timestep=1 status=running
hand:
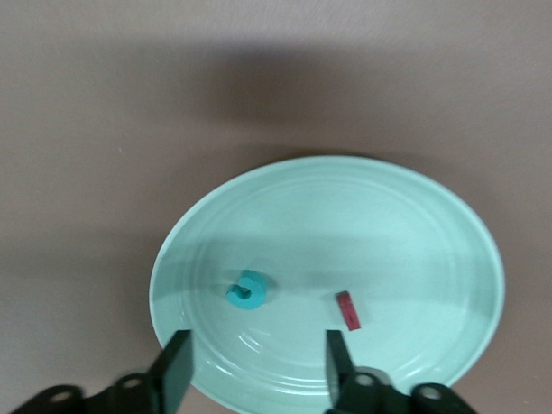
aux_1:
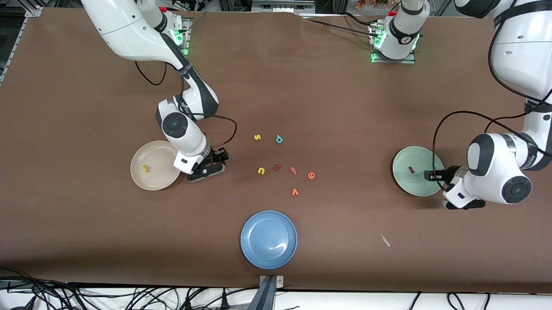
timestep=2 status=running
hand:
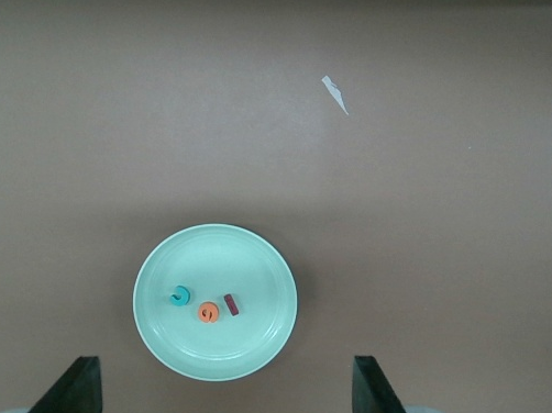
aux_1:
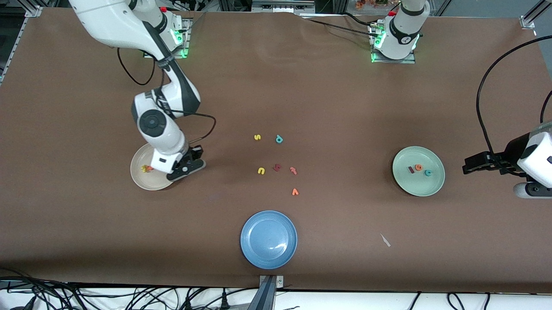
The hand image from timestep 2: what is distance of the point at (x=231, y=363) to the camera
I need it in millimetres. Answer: 531 millimeters
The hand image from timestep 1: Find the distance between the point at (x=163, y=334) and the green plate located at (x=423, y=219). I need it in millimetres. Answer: 163 millimeters
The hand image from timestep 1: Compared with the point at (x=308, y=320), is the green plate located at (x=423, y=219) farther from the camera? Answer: Nope
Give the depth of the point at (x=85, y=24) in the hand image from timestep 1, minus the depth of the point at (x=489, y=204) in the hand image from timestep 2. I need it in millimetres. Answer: -393 millimeters
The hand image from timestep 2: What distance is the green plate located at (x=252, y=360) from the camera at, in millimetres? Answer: 529 millimeters
